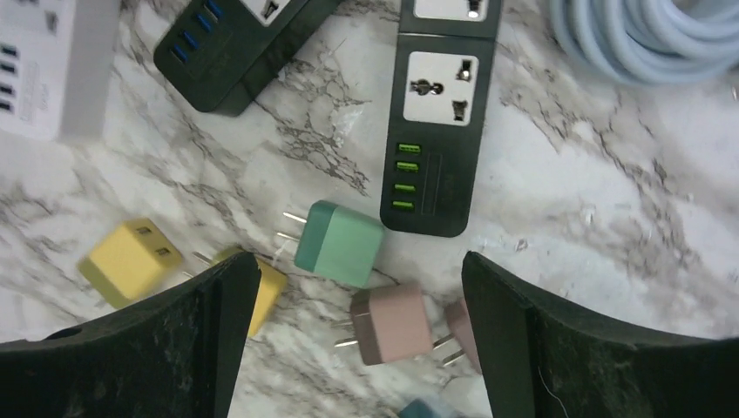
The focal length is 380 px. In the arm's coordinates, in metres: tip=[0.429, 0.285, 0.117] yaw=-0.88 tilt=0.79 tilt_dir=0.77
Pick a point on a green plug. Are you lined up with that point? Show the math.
Green plug: at (340, 243)
Where the gripper would land if lowered vertically: (372, 233)
Offset right in the image: about -0.018 m
Offset up in the image: about -0.006 m
Image right, in the arm's axes = (cos(yaw), sin(yaw)) = (cos(-0.88), sin(-0.88)) = (0.637, -0.771)
Image up, in the arm's axes = (-sin(yaw), cos(yaw)) = (0.771, 0.637)
Move = offset right * image right + offset up * image up = -0.018 * (0.637, -0.771) + (-0.006) * (0.771, 0.637) = (-0.016, 0.010) m
Goal = tip + move = (0.429, 0.285) + (-0.016, 0.010) = (0.413, 0.295) m
Length of the move = sqrt((-0.016)^2 + 0.010^2) = 0.019 m
Lined up (within 0.02 m)? 0.019 < 0.02, so yes
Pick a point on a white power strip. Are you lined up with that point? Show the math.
White power strip: at (57, 32)
Where the gripper would land if lowered vertically: (372, 233)
Offset right in the image: about -0.176 m
Offset up in the image: about 0.115 m
Image right, in the arm's axes = (cos(yaw), sin(yaw)) = (cos(-0.88), sin(-0.88)) = (0.637, -0.771)
Image up, in the arm's axes = (-sin(yaw), cos(yaw)) = (0.771, 0.637)
Move = offset right * image right + offset up * image up = -0.176 * (0.637, -0.771) + 0.115 * (0.771, 0.637) = (-0.023, 0.209) m
Goal = tip + move = (0.429, 0.285) + (-0.023, 0.209) = (0.406, 0.494) m
Length of the move = sqrt((-0.023)^2 + 0.209^2) = 0.210 m
Lined up (within 0.02 m)? 0.210 >= 0.02, so no
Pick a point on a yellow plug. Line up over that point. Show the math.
Yellow plug: at (132, 260)
Where the gripper would land if lowered vertically: (372, 233)
Offset right in the image: about -0.149 m
Offset up in the image: about -0.018 m
Image right, in the arm's axes = (cos(yaw), sin(yaw)) = (cos(-0.88), sin(-0.88)) = (0.637, -0.771)
Image up, in the arm's axes = (-sin(yaw), cos(yaw)) = (0.771, 0.637)
Move = offset right * image right + offset up * image up = -0.149 * (0.637, -0.771) + (-0.018) * (0.771, 0.637) = (-0.109, 0.103) m
Goal = tip + move = (0.429, 0.285) + (-0.109, 0.103) = (0.320, 0.388) m
Length of the move = sqrt((-0.109)^2 + 0.103^2) = 0.150 m
Lined up before moving (within 0.02 m)? 0.150 >= 0.02, so no
